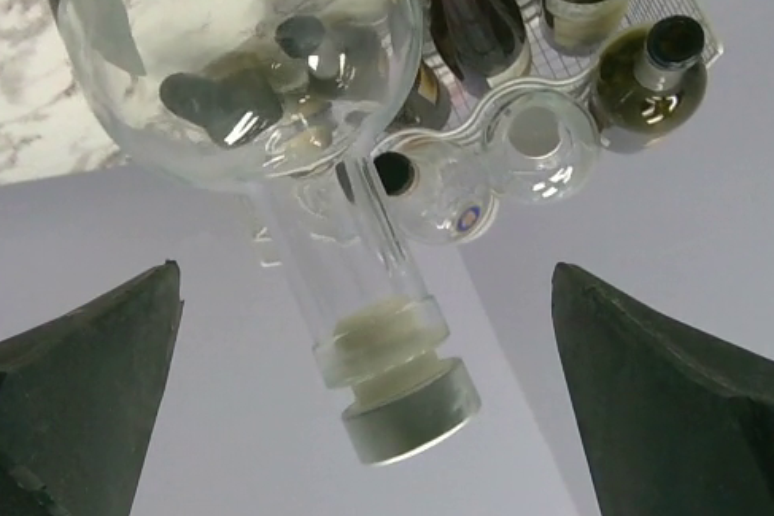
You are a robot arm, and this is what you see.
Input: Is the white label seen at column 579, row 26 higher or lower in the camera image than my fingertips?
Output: higher
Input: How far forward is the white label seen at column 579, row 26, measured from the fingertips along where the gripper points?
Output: 33.0 centimeters
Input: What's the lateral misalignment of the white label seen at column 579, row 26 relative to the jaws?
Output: right by 15.4 centimeters
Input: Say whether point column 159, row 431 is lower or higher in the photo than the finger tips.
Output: lower
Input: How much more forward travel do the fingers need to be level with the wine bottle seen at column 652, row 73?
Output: 20.4 centimeters
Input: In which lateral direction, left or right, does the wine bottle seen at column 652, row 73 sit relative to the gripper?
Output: right
